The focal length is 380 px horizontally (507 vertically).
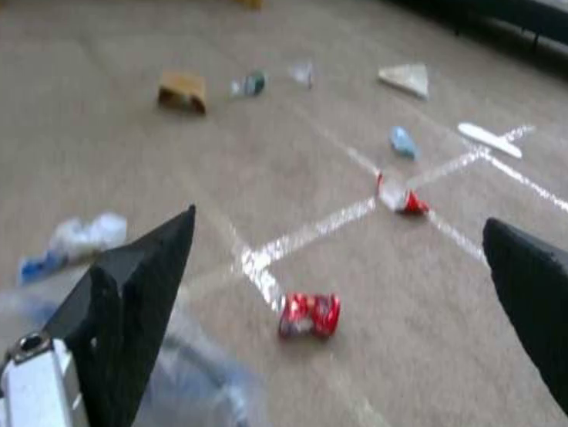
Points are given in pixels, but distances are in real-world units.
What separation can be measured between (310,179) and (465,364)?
1.861 ft

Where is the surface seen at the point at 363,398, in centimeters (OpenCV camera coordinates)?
(13.9, 24.0, 64.0)

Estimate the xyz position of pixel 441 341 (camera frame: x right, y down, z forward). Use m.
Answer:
(0.325, 0.197, 0.750)

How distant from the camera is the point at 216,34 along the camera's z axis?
1.924 meters

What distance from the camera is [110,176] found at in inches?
38.68

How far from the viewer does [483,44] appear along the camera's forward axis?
115.97 inches

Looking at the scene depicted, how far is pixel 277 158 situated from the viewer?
1169 millimetres

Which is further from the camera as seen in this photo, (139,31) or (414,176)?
(139,31)

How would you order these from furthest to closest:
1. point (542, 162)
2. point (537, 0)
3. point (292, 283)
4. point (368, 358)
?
point (537, 0) > point (542, 162) > point (292, 283) > point (368, 358)

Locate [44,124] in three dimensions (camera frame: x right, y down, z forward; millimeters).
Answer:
(-663, -184, 1105)

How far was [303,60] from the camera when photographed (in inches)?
73.32

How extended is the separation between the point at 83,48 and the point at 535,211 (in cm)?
170.0

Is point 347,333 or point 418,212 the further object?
point 418,212

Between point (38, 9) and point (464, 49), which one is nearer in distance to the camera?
point (38, 9)

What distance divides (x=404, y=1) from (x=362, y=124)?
109.01 inches

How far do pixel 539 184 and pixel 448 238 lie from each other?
0.609 meters

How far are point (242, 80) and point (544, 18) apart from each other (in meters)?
2.351

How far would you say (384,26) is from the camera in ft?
8.916

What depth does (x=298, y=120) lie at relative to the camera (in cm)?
138.3

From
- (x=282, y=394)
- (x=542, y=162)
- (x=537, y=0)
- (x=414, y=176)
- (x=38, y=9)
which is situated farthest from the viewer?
(x=537, y=0)

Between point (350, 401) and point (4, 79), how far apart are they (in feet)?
4.244

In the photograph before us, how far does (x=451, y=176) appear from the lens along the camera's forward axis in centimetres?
126.3

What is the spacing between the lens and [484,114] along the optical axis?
5.763 feet
